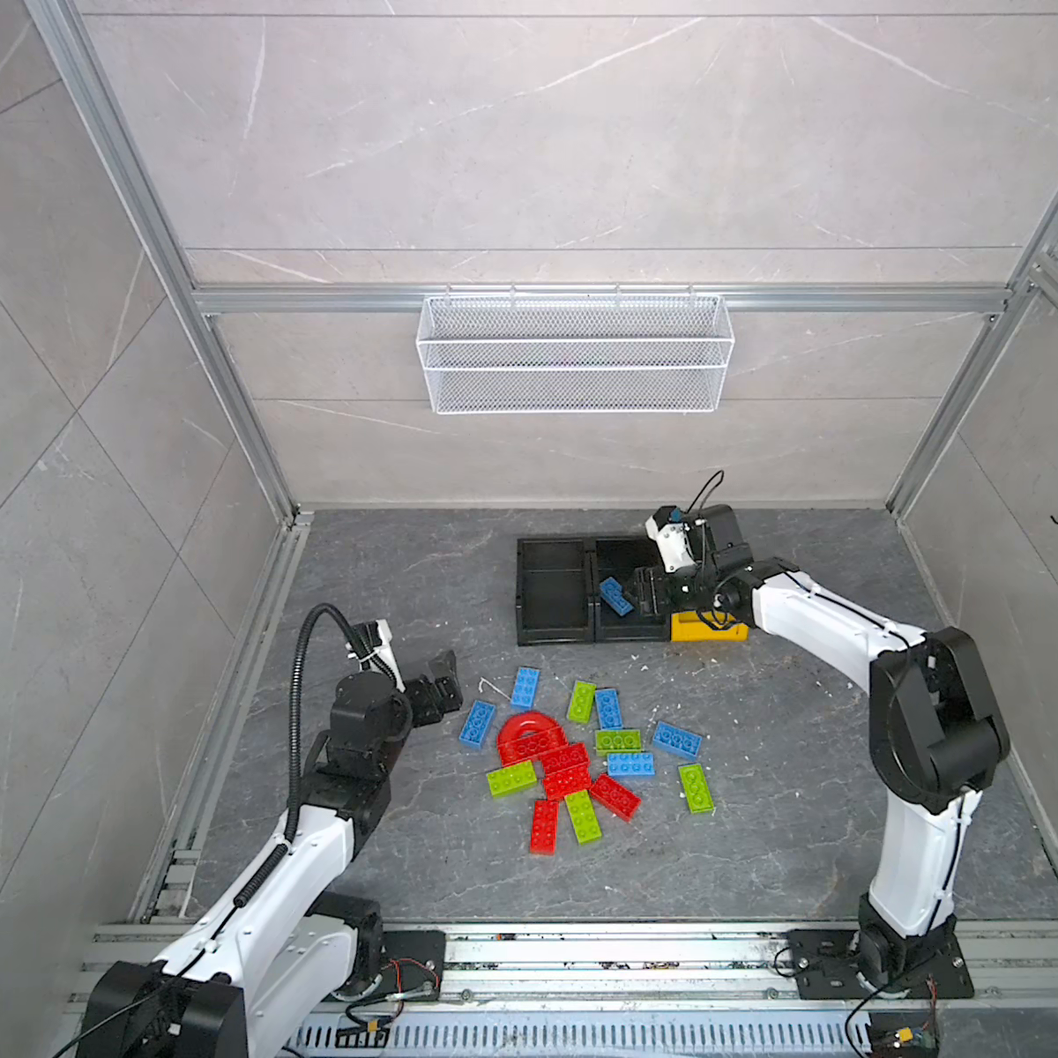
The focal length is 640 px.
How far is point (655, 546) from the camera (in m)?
0.89
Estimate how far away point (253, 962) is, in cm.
45.0
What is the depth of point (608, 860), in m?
0.83
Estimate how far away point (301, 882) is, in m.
0.52
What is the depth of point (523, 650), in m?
1.03
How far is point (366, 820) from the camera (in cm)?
61.5
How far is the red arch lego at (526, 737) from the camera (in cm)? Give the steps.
Actual size ~ 9.5 cm
Opposite edges: (496, 752), (556, 722)
Size in the image = sqrt((556 - 496)**2 + (752 - 722)**2) = 67 px
Distance from the camera = focal length * actual size / size in the image = 640 * 9.5 / 67 = 90.7 cm
